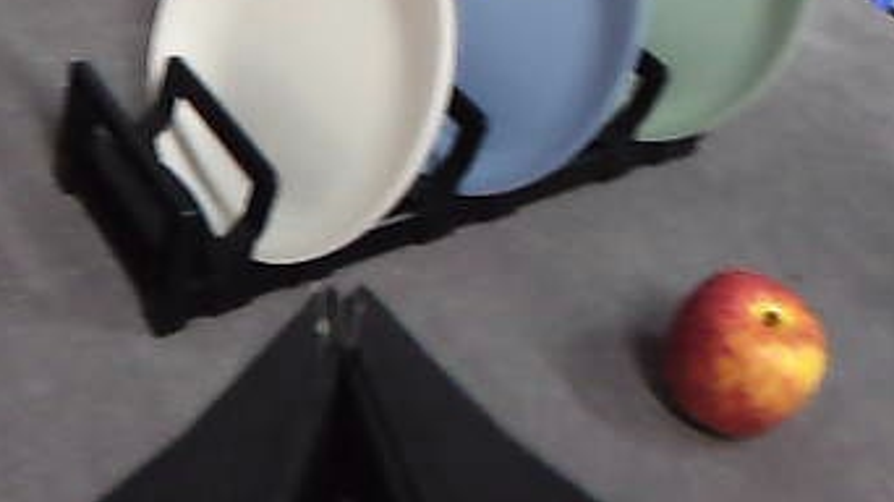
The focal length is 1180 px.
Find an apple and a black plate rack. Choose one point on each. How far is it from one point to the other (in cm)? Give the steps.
Apple: pixel (748, 346), depth ≈ 55.6 cm
Black plate rack: pixel (192, 270), depth ≈ 55.9 cm
Offset across the image ≈ 26.3 cm
Depth offset = 55.9 − 55.6 = 0.3 cm
Total distance = √(offset across the image² + depth offset²) = √(26.3² + 0.3²) = 26.3 cm
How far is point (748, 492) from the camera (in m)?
0.566
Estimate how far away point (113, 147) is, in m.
0.592
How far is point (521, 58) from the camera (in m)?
0.663
